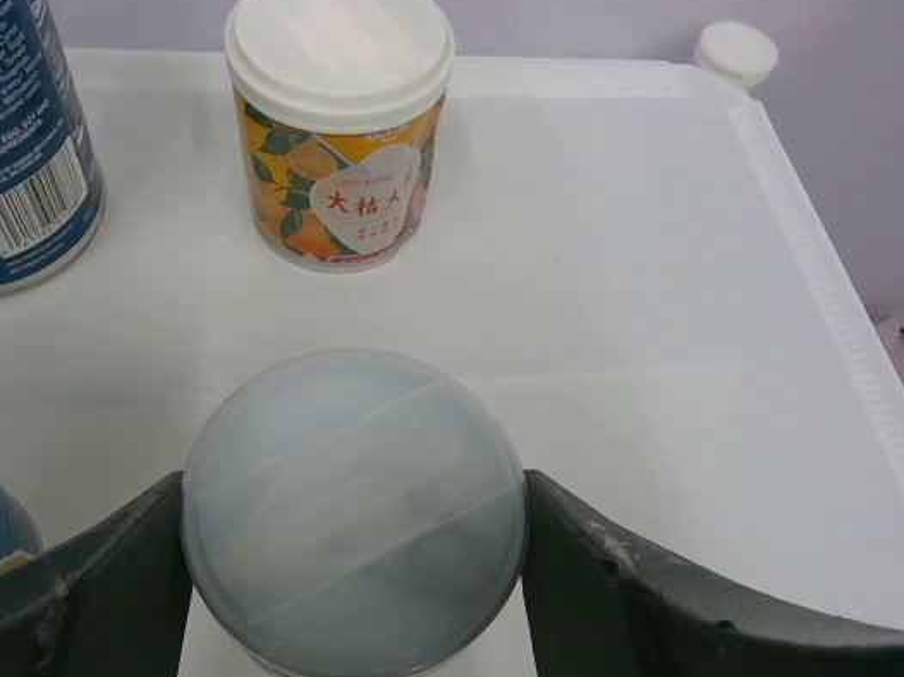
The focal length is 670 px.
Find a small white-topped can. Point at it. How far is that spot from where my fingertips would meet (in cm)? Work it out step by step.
Where the fingertips would meet: pixel (357, 486), depth ≈ 14.9 cm
Small white-topped can: pixel (341, 69), depth ≈ 18.2 cm
Ahead = object depth - fingertip depth = 18.2 - 14.9 = 3.3 cm
Right of the fingertips ≈ -0.5 cm
Down from the fingertips ≈ -10.9 cm
Straight-line distance = sqrt(ahead^2 + right^2 + down^2) = sqrt(3.3^2 + (-0.5)^2 + (-10.9)^2) = 11.4 cm
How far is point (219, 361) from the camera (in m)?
0.219
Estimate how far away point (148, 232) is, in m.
0.242
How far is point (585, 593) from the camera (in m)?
0.100
